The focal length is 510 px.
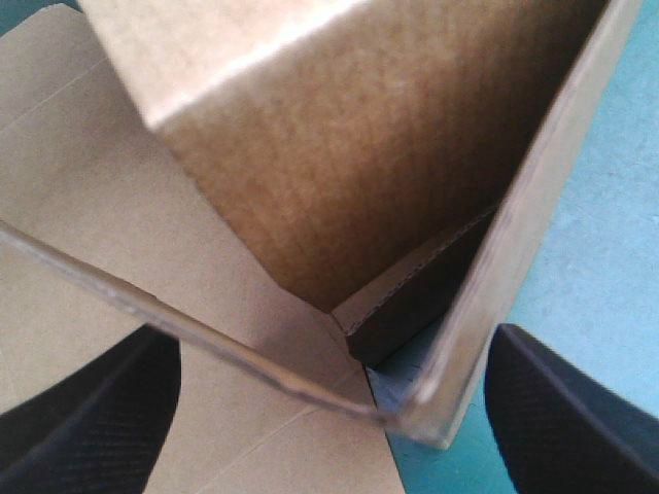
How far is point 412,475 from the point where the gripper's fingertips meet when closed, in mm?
118

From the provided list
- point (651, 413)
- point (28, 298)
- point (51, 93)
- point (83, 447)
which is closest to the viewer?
point (83, 447)

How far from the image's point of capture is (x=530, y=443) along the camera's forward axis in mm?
99

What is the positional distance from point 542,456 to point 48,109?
367 millimetres

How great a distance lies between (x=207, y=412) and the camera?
0.241 metres

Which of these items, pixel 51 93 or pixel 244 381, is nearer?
pixel 244 381

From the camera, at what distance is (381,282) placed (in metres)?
0.235

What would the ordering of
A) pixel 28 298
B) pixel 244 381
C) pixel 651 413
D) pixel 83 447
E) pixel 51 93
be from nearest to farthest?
pixel 83 447 < pixel 651 413 < pixel 244 381 < pixel 28 298 < pixel 51 93

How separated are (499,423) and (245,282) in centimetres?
17.3

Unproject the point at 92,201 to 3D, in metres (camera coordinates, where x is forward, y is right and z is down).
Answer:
(0.312, -0.144, -0.013)

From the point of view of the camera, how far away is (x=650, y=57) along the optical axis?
253mm

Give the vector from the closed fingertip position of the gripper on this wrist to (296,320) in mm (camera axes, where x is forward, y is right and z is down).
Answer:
(128, -17, 16)

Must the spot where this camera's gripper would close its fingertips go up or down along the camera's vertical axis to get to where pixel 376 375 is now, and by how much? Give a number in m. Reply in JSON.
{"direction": "down", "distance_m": 0.036}

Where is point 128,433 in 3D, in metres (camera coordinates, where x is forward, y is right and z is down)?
(0.095, -0.037, 0.039)

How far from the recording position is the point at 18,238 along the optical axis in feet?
1.031

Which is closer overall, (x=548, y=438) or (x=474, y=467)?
(x=548, y=438)

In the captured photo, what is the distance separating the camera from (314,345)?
243 millimetres

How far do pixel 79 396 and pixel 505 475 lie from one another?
17.8 cm

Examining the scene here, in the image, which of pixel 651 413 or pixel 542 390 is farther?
pixel 651 413

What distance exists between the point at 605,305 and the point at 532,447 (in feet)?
0.469

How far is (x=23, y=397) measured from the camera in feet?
0.896

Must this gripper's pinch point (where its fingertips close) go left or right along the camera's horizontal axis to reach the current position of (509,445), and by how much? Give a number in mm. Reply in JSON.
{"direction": "right", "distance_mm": 37}

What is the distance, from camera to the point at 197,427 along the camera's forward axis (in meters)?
0.240

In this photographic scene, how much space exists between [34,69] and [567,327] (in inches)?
15.29

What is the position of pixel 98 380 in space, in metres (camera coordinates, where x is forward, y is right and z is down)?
(0.089, -0.040, 0.027)

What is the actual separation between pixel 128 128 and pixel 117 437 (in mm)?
272

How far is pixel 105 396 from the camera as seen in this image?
0.085 meters
